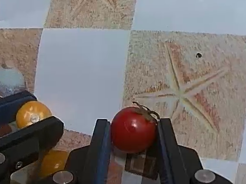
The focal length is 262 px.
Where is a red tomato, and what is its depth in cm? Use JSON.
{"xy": [133, 129], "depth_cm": 11.6}
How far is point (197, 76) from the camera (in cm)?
12.9
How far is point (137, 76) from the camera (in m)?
0.141
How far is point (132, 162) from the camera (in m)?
0.136
